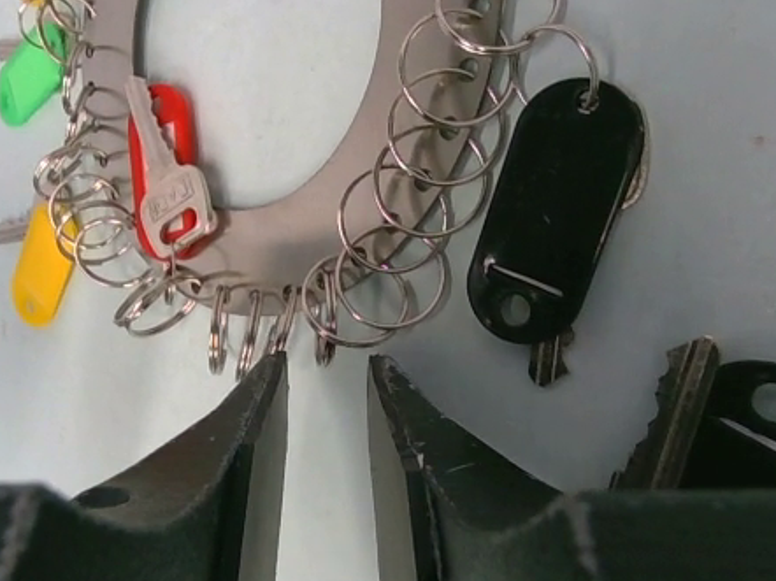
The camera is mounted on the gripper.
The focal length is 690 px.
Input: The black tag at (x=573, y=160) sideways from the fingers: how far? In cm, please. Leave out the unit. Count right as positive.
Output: +4.3
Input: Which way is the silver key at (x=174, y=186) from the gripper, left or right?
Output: left
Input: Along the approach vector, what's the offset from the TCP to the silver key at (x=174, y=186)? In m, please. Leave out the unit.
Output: 0.057
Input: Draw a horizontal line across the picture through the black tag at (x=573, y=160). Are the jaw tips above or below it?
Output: below
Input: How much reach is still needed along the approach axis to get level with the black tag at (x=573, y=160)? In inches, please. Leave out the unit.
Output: 0.5
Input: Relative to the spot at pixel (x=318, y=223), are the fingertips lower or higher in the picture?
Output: lower
